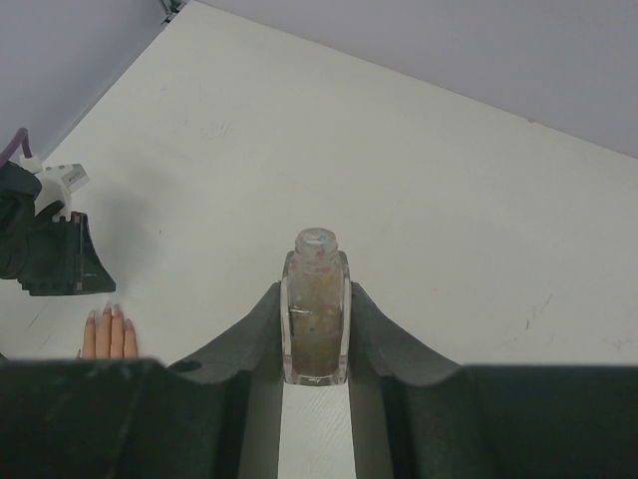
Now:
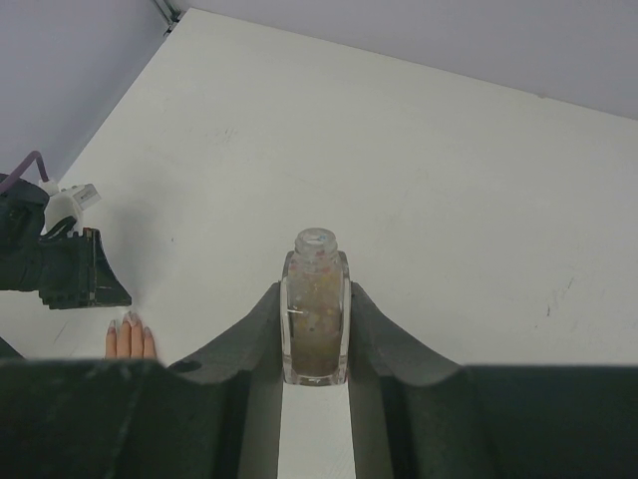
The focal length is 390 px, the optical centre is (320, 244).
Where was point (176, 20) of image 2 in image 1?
[176, 11]
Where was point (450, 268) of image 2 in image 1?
[437, 278]
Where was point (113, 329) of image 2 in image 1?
[92, 320]
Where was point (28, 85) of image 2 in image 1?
[16, 61]
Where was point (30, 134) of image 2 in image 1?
[13, 112]
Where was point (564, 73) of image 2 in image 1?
[554, 101]
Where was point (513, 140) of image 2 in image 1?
[503, 160]
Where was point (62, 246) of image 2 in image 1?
[47, 231]
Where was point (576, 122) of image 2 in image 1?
[561, 148]
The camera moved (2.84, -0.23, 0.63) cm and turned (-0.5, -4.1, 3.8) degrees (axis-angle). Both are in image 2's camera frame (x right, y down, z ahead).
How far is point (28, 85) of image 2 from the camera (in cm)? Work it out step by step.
Same point in image 1: (16, 61)
Lens distortion: small
With the camera's turn undone = (16, 61) rotated by (0.5, 4.1, -3.8) degrees = (47, 85)
Parallax in x = 47 - 28 = 19 px
Pixels from centre = 47 - 320 = -273 px
Depth = (focal length × move right - pixels from centre × move ahead) / parallax = (390 × 2.84 - (-273) × 0.63) / 19 = (1107.6 - (-171.99)) / 19 = 1279.59 / 19 = 67.3 cm
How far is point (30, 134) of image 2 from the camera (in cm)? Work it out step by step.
Same point in image 1: (13, 112)
Lens distortion: small
With the camera's turn undone = (13, 112) rotated by (0.5, 4.1, -3.8) degrees = (48, 134)
Parallax in x = 48 - 30 = 18 px
Pixels from centre = 48 - 320 = -272 px
Depth = (focal length × move right - pixels from centre × move ahead) / parallax = (390 × 2.84 - (-272) × 0.63) / 18 = (1107.6 - (-171.36)) / 18 = 1278.96 / 18 = 71.1 cm
